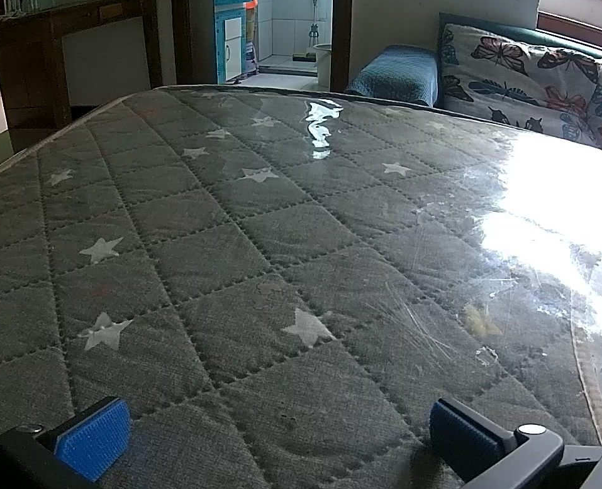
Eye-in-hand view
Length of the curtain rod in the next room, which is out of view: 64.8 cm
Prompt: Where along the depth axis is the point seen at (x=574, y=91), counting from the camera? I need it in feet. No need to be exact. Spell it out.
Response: five feet

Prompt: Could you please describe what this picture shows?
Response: A robot gripper's two blue-padded fingers are held over a grey, star-patterned quilted surface with a shiny covering, with a doorway, wooden furniture and patterned cushioning in the background.

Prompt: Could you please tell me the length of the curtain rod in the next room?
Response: The curtain rod in the next room is 64.8 cm long.

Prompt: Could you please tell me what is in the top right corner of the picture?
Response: A butterfly-patterned cushion

